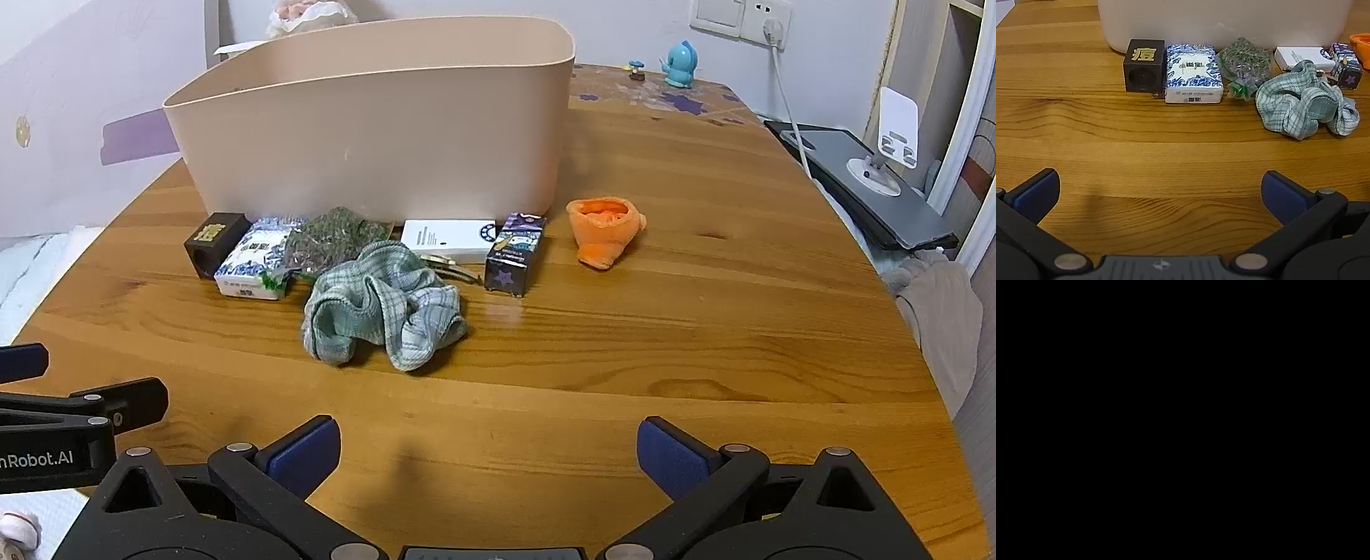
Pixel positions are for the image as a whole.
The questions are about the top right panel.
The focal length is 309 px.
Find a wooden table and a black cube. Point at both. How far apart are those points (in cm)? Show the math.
Wooden table: pixel (1120, 143), depth ≈ 23.5 cm
Black cube: pixel (1145, 71), depth ≈ 26.3 cm
Difference in the image plane ≈ 6.1 cm
Depth difference = 26.3 - 23.5 = 2.8 cm
Straight-line distance = √(difference in the image plane² + depth difference²) = √(6.1² + 2.8²) = 6.7 cm
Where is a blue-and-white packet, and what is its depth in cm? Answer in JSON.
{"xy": [1193, 79], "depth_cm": 25.6}
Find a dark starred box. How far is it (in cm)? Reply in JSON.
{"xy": [1347, 67], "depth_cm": 26.9}
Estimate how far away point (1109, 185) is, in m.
0.207
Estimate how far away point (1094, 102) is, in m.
0.269
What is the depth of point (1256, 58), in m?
0.271
